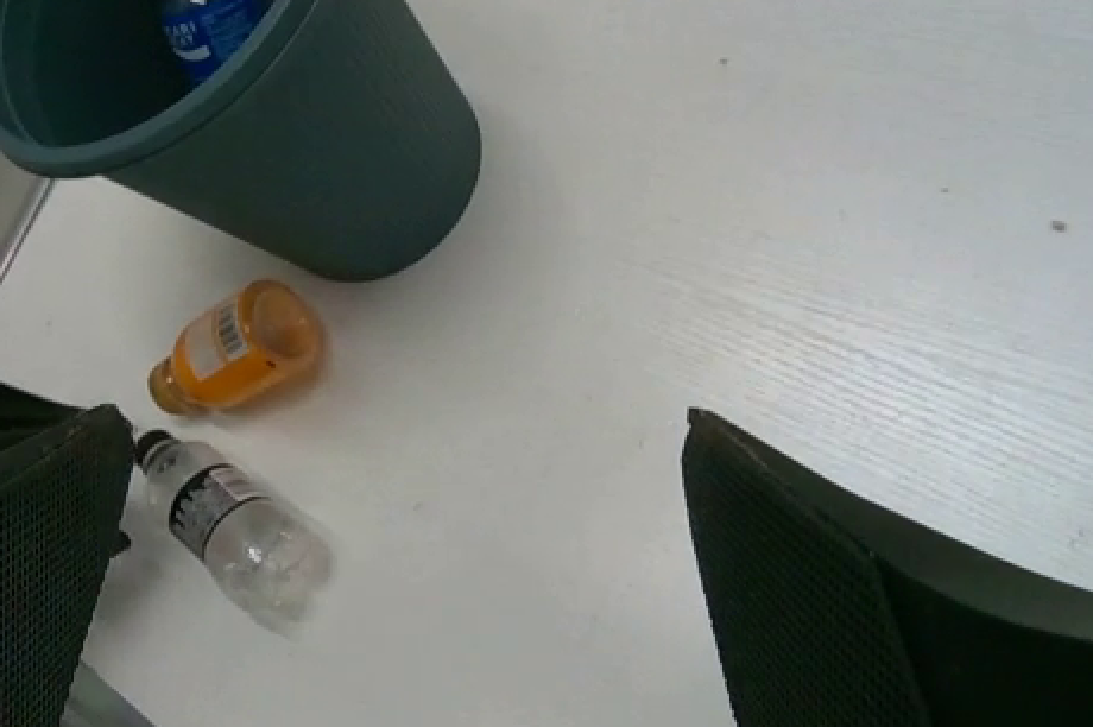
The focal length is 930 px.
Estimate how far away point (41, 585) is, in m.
0.119
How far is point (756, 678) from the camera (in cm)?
11.5
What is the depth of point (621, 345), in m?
0.542
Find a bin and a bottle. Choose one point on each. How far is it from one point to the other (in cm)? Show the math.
Bin: at (329, 146), depth: about 47.6 cm
Bottle: at (255, 542), depth: about 54.0 cm
Gap across the image: about 22.4 cm
Depth gap = 54.0 - 47.6 = 6.4 cm
Distance = sqrt(gap across the image^2 + depth gap^2) = sqrt(22.4^2 + 6.4^2) = 23.3 cm
